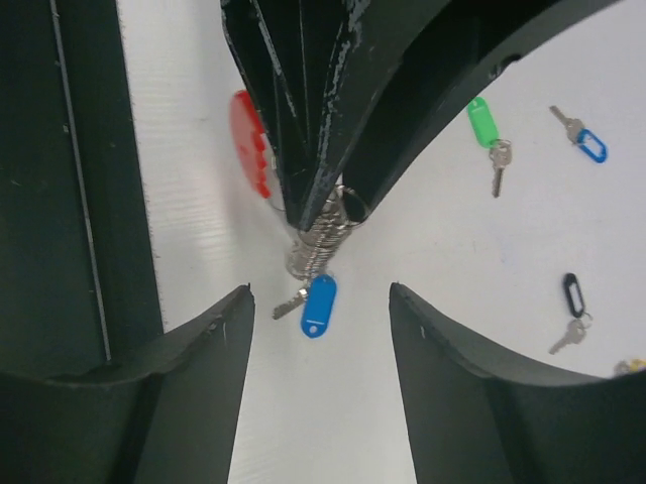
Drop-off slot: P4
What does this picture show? It shows a close view past black gripper jaws of tagged keys scattered on a pale surface, with a metal coil and a red object partly behind a large dark shape.
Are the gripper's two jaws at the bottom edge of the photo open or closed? The gripper is open, with a clear gap between its jaws.
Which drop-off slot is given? Slot P4
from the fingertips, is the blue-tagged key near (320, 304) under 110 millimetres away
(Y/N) N
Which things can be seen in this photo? There are several keys with coloured tags, a metal coil, a partly hidden red object, large dark curved parts and black gripper jaws.
